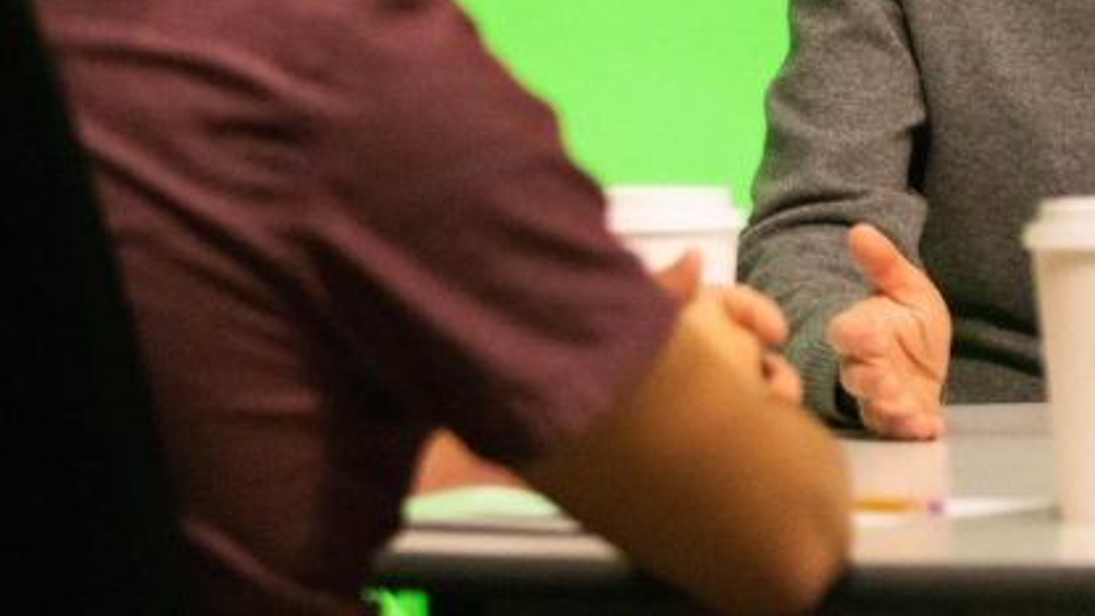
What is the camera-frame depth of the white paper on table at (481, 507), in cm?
471.4
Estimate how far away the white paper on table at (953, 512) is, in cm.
468.7
